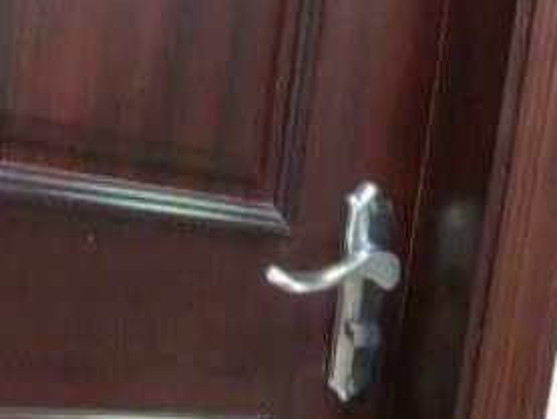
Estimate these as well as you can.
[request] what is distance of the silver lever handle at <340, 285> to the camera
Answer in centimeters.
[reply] Approximately 52.8 centimeters.
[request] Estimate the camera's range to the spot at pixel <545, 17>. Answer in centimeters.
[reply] 45.4 centimeters, roughly.
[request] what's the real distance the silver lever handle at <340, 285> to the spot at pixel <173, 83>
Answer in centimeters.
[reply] roughly 17.7 centimeters
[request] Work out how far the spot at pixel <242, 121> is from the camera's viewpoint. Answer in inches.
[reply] The spot at pixel <242, 121> sits about 19.5 inches away.
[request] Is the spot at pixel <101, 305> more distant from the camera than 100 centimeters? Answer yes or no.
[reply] no
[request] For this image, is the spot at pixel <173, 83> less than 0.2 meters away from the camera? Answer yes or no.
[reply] no
